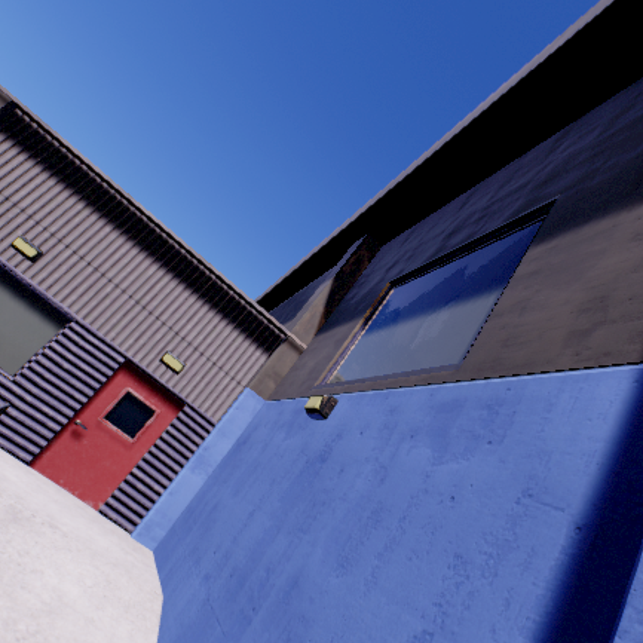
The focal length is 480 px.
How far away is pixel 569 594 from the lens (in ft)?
7.10

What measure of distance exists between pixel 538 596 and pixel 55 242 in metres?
10.0

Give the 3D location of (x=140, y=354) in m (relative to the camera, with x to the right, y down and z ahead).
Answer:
(-3.64, 0.68, 9.80)

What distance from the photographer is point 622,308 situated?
325cm

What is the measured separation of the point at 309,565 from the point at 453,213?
6.77 m

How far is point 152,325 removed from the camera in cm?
999

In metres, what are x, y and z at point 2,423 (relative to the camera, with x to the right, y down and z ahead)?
(-5.67, 1.85, 8.74)

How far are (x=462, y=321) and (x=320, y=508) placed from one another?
2643 mm

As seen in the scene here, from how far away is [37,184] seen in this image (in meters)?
9.67

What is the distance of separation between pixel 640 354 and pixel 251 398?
8.32 meters

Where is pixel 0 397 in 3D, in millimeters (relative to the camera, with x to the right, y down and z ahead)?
(-5731, 1377, 8806)

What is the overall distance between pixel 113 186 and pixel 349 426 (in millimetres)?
7456

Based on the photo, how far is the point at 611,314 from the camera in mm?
3310

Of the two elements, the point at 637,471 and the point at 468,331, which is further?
the point at 468,331

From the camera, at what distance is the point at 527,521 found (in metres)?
2.64

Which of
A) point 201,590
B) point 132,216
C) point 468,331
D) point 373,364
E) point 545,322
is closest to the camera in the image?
point 545,322

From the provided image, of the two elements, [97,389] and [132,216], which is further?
[132,216]

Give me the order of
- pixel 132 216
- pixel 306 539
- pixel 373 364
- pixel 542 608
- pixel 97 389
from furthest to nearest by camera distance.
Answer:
pixel 132 216
pixel 97 389
pixel 373 364
pixel 306 539
pixel 542 608

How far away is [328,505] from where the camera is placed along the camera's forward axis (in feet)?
15.4

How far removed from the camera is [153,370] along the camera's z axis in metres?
9.84

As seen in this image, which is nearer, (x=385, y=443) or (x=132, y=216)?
(x=385, y=443)

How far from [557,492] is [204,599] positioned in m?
4.60

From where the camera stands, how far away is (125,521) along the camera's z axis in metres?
9.15
